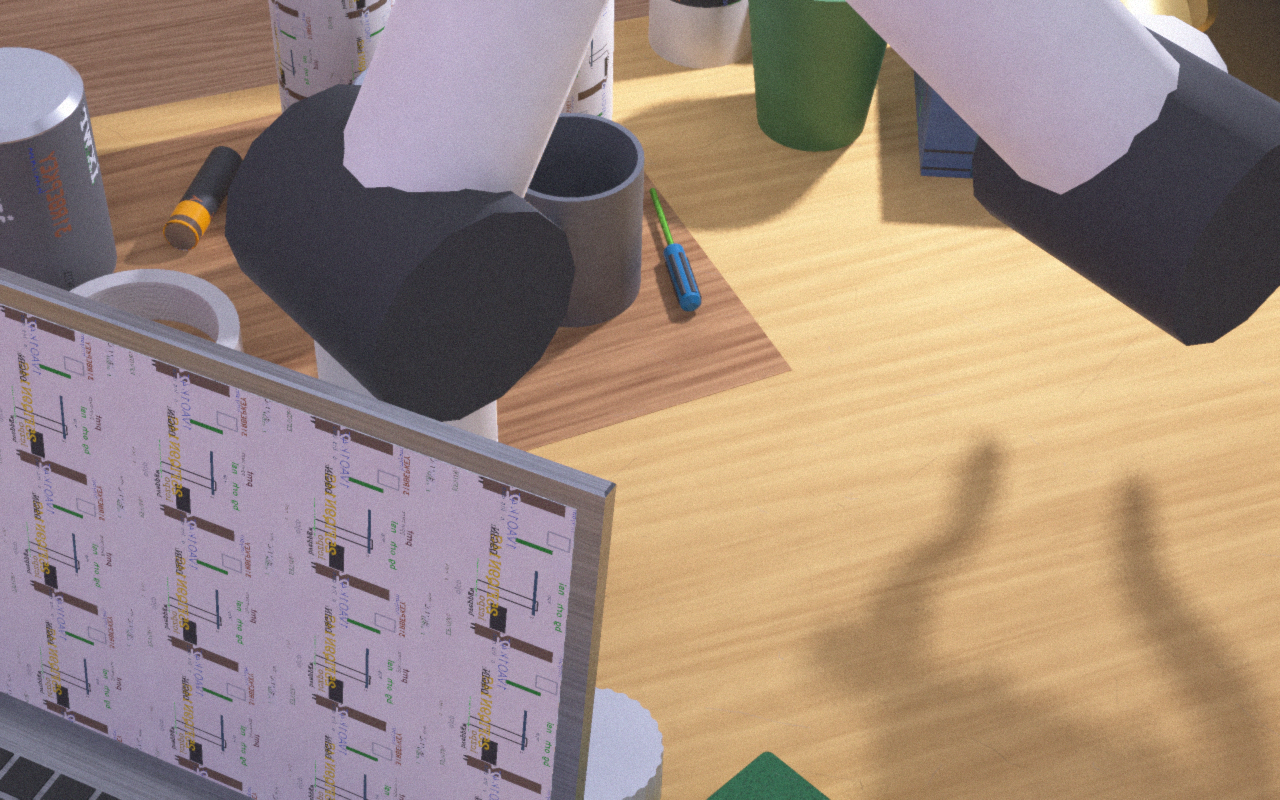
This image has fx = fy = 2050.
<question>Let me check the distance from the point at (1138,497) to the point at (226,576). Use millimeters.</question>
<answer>424 mm</answer>
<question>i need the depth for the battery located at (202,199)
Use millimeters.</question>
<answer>1034 mm</answer>
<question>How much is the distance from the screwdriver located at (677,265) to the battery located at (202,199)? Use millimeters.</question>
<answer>242 mm</answer>
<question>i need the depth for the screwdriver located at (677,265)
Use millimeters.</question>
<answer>1015 mm</answer>
